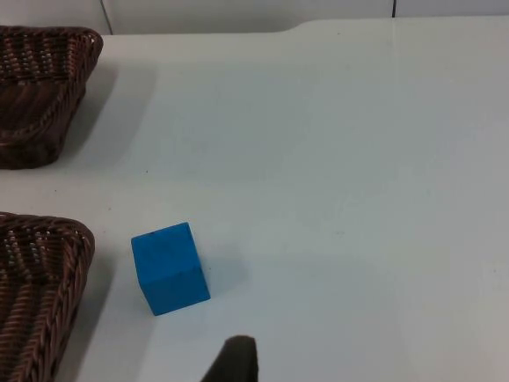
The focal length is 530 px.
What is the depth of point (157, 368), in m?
0.41
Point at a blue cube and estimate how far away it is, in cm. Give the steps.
Location: (169, 268)
Opposite edges: (157, 231), (180, 308)
Span in the image = sqrt((180 - 157)^2 + (308 - 231)^2) = 80 px
True span: about 6.7 cm
Distance from the camera = focal length * true span / span in the image = 530 * 6.7 / 80 = 44.4 cm
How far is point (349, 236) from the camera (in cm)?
48.5
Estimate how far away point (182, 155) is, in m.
0.57
